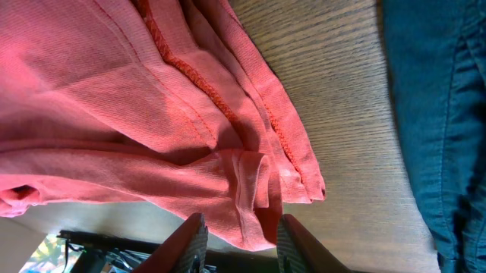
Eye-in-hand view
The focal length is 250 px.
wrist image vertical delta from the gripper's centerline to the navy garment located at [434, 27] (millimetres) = 70 up
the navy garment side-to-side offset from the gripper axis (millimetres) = 59 to the right
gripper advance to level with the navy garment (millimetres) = 10
